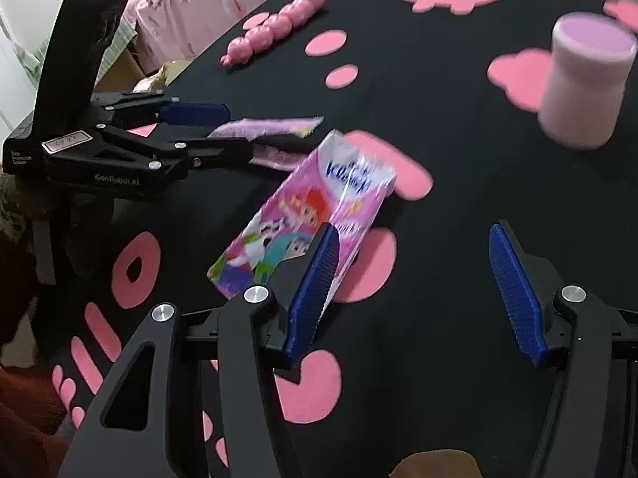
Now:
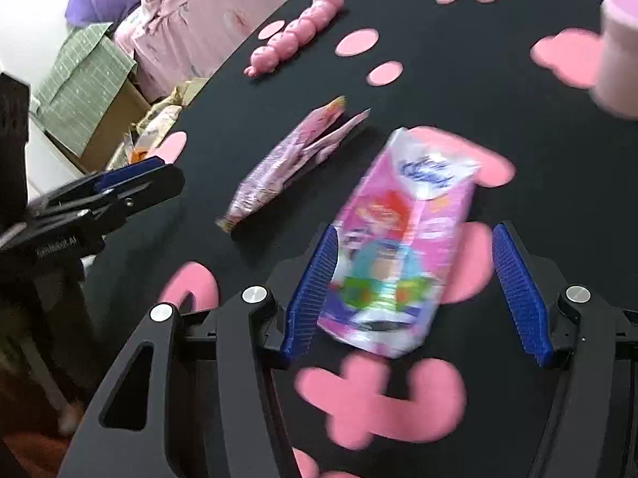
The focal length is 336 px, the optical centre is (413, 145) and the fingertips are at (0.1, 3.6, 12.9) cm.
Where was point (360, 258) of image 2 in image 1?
[272, 247]
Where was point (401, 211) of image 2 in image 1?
[318, 208]
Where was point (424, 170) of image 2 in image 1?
[348, 172]
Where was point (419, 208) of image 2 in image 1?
[336, 208]
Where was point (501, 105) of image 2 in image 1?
[441, 119]
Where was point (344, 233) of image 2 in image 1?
[263, 223]
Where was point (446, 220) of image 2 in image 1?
[355, 222]
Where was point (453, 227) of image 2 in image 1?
[359, 230]
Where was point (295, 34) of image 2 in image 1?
[271, 29]
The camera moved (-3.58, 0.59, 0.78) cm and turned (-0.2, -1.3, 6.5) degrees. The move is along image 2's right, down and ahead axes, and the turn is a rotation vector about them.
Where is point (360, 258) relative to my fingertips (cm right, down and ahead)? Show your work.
Match in image 1: (272, 247)
Lens distortion: too large to triangulate
Depth by eye ≈ 14.7 cm
Right of the camera ≈ -2.5 cm
Down from the camera ≈ 5.2 cm
Offset = (right, down, depth) - fingertips = (-2.5, 5.2, 14.7) - (0.1, 3.6, 12.9) = (-2.6, 1.6, 1.8) cm
Is that point where the fingertips would close? no
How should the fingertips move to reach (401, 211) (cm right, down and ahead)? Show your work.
Match in image 1: (318, 208)
Lens distortion: small
With the camera's turn undone = (318, 208) rotated by (0.2, 1.3, -6.5) degrees = (334, 216)
Disparity in x = 334 - 401 = -67 px
Pixels from centre = 334 - 413 = -79 px
Depth = (focal length * move right - pixels from centre * move ahead) / disparity = (336 * (-3.58) - (-79) * 0.78) / (-67) = (-1202.88 - (-61.62)) / (-67) = -1141.26 / (-67) = 17.0 cm
Right of the camera = (x - centre x) * depth / focal length = (401 - 413) * 17.0 / 336 = -0.6 cm
Down from the camera = (y - centre y) * depth / focal length = (211 - 145) * 17.0 / 336 = 3.3 cm
Offset = (right, down, depth) - fingertips = (-0.6, 3.3, 17.0) - (0.1, 3.6, 12.9) = (-0.7, -0.3, 4.1) cm
Is that point where the fingertips would close? no
